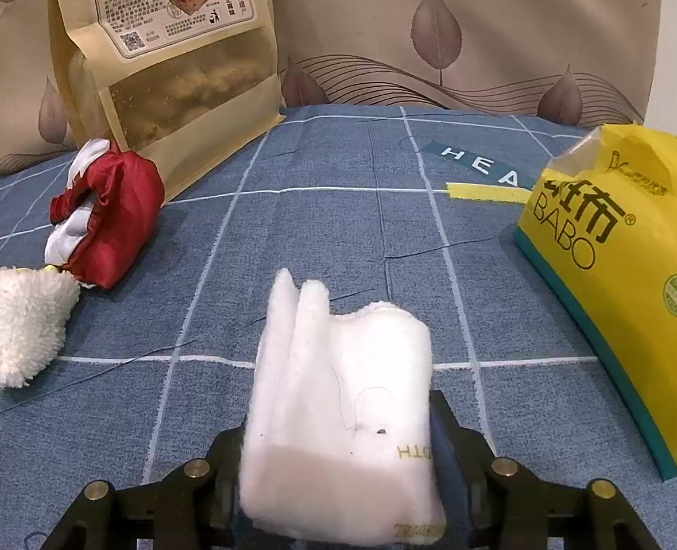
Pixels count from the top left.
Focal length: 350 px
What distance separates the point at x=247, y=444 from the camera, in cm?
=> 7.9
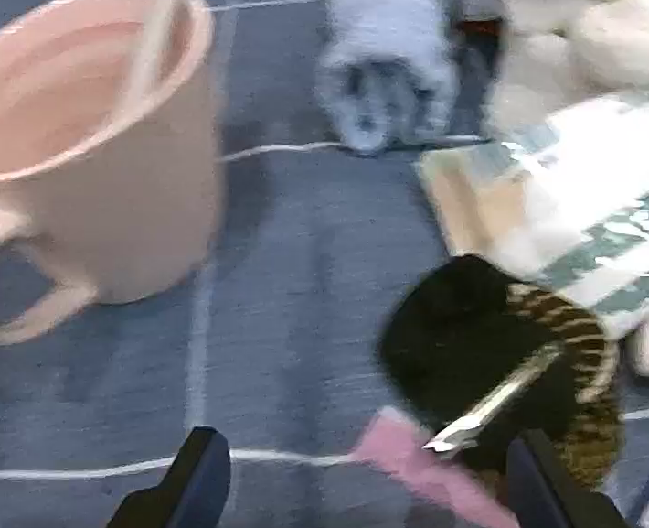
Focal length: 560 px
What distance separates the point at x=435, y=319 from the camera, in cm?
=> 15.7
